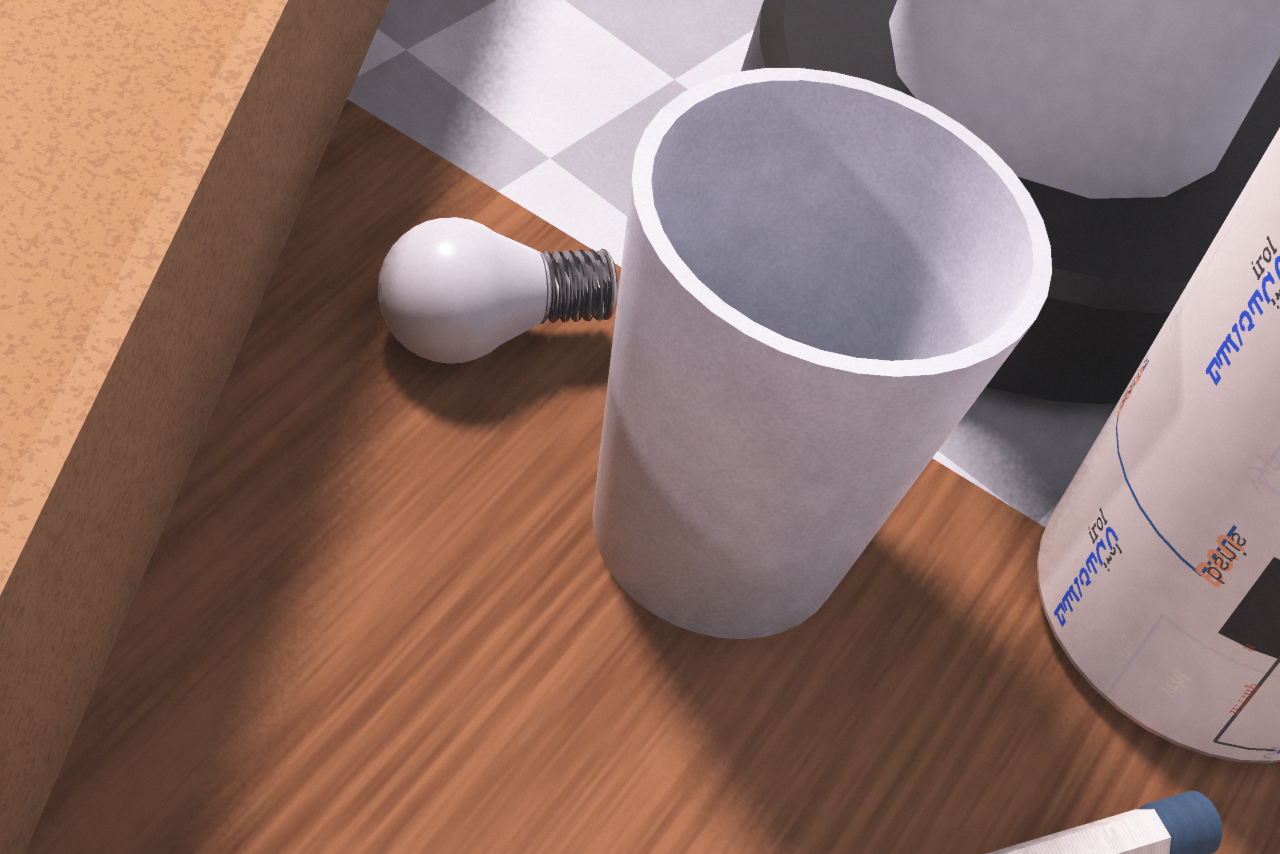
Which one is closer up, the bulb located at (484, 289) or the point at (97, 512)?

the point at (97, 512)

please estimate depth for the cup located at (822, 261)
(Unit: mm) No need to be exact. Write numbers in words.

three hundred sixty millimetres

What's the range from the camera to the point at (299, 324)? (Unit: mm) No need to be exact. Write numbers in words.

three hundred eighty-nine millimetres

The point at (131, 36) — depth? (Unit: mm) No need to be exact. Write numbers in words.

four hundred twenty-seven millimetres

